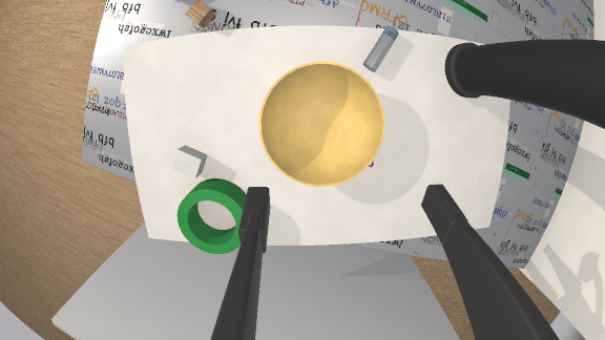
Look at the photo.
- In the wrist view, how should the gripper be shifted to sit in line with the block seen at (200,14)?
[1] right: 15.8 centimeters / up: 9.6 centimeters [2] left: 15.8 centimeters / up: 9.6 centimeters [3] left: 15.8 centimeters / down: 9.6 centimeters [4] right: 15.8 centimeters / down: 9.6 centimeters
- [2] left: 15.8 centimeters / up: 9.6 centimeters
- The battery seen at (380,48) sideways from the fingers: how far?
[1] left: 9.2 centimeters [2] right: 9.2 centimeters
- [2] right: 9.2 centimeters
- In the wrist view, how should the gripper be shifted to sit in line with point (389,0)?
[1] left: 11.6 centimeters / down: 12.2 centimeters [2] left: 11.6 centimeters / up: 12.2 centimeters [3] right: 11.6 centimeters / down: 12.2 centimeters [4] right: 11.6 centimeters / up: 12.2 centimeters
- [4] right: 11.6 centimeters / up: 12.2 centimeters
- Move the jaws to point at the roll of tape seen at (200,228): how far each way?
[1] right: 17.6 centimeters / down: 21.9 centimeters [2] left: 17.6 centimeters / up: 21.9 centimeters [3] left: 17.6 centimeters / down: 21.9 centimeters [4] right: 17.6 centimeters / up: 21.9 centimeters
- [3] left: 17.6 centimeters / down: 21.9 centimeters
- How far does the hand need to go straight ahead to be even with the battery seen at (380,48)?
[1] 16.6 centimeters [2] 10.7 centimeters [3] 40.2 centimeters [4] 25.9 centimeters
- [4] 25.9 centimeters
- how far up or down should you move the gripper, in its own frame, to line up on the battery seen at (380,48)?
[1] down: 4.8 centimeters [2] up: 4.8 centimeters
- [2] up: 4.8 centimeters
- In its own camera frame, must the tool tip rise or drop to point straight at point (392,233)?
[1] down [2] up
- [1] down
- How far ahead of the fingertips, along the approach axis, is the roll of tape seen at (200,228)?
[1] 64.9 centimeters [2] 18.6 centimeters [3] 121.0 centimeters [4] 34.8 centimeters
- [2] 18.6 centimeters
